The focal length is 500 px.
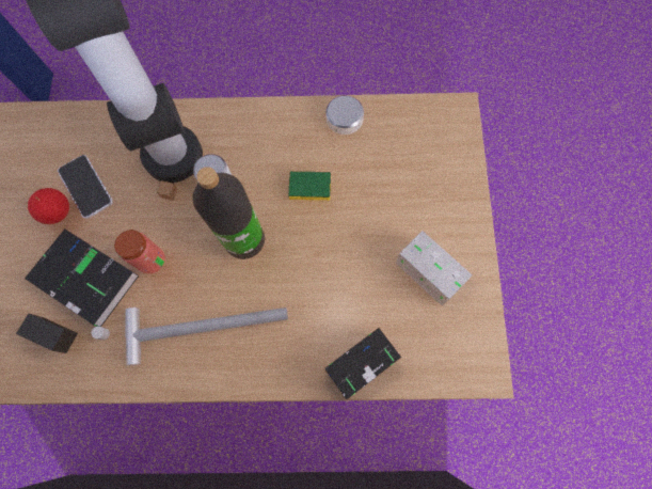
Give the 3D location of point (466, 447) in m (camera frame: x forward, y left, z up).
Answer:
(1.646, -0.469, -0.676)

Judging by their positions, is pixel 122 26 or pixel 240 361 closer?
pixel 122 26

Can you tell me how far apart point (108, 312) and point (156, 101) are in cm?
43.0

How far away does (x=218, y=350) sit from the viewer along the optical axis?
98.9 centimetres

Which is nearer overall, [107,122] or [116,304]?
[116,304]

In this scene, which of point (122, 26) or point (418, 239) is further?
point (418, 239)

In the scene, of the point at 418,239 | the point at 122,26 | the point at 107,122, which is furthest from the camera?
the point at 107,122

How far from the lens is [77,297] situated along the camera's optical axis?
1.00 m

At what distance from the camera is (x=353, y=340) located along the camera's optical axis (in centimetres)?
98.7

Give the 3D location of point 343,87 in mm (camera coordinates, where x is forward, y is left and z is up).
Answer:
(2087, -73, 663)

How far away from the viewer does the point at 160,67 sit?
7.033 feet

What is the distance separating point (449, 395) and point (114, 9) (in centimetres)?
86.2

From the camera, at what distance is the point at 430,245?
3.167ft

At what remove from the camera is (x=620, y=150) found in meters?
1.96

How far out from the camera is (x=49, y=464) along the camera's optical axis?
1.67 m

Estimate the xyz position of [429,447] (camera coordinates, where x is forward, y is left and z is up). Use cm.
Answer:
(165.0, -34.5, -67.7)

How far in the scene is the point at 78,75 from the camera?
2.14 m

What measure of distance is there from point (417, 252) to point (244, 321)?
1.199ft

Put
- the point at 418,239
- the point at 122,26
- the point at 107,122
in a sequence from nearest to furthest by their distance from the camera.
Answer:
the point at 122,26 < the point at 418,239 < the point at 107,122

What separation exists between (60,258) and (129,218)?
0.517ft

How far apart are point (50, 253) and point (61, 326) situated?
0.15m

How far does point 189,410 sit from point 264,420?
260mm

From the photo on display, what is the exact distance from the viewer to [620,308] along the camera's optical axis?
1.77 m
